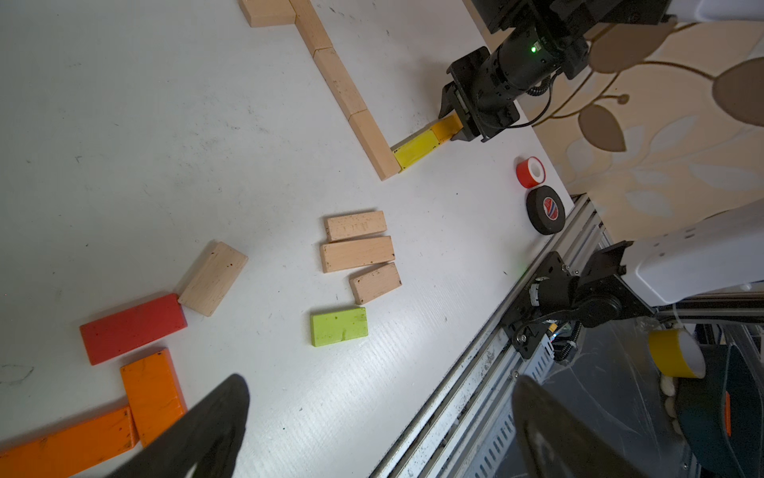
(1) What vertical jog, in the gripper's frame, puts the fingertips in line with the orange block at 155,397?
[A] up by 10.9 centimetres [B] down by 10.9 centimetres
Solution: B
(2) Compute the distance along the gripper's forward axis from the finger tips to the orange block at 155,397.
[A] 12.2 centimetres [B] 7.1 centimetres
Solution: B
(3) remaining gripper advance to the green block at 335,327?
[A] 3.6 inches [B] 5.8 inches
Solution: B
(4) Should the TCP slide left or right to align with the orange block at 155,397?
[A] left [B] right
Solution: A
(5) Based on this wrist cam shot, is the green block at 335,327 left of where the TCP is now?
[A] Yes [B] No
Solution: A
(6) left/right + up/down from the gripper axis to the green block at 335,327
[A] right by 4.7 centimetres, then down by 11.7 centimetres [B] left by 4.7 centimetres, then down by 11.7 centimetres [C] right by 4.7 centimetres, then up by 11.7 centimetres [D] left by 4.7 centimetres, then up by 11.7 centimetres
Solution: B
